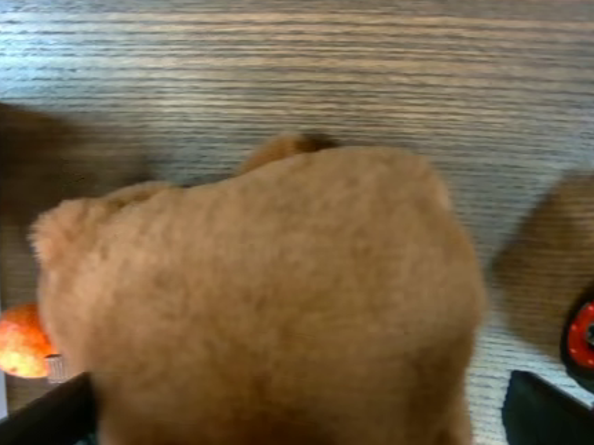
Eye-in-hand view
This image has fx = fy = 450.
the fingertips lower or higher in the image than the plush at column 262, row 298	Lower.
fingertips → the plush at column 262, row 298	0.03 meters.
